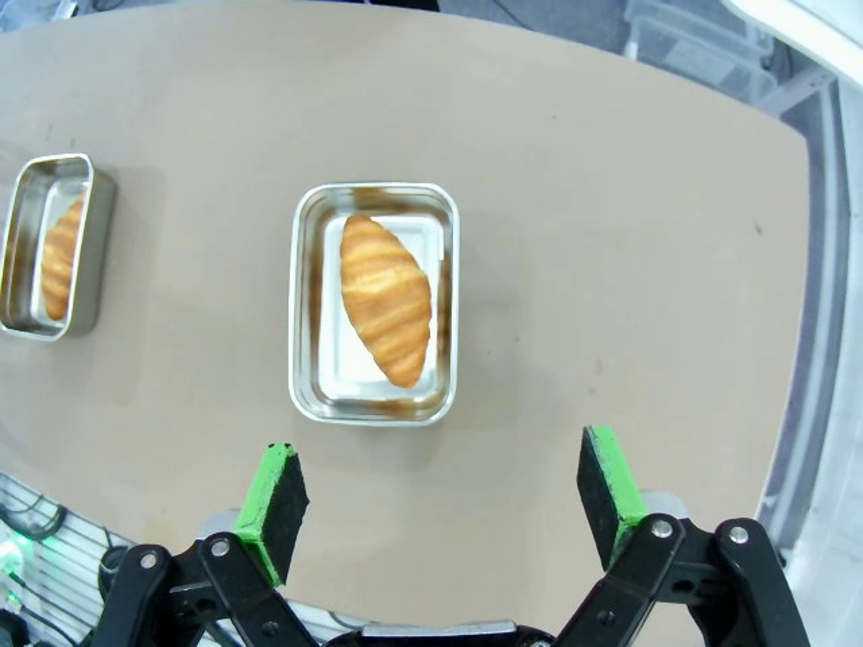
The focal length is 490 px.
* **the croissant at pixel (384, 286) physical width:** 67 mm
* **the container at pixel (337, 384) distance from lens:** 416 mm
* **the croissant at pixel (384, 286) maximum length:** 118 mm
